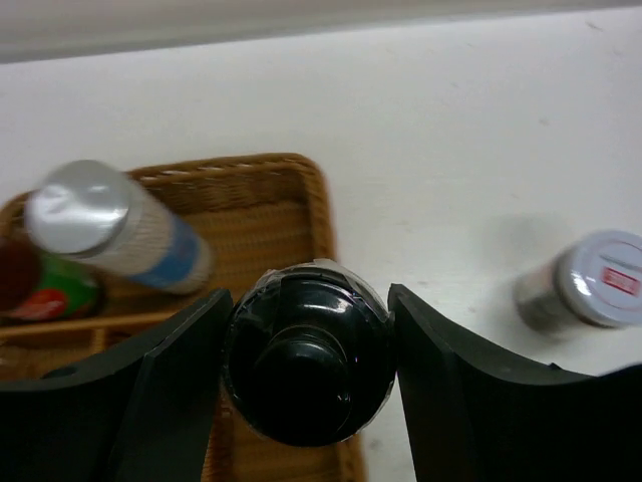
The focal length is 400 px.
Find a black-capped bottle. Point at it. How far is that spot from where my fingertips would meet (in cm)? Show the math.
Where the fingertips would meet: at (309, 295), depth ~ 14.9 cm
Black-capped bottle: at (308, 364), depth ~ 11.2 cm
Ahead = object depth - fingertip depth = 11.2 - 14.9 = -3.7 cm
Right of the fingertips ~ 0.1 cm
Down from the fingertips ~ 1.5 cm
Distance = sqrt(ahead**2 + right**2 + down**2) = sqrt((-3.7)**2 + 0.1**2 + 1.5**2) = 4.0 cm
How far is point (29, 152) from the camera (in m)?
0.432
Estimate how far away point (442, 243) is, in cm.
35.9
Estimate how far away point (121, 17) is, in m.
0.463
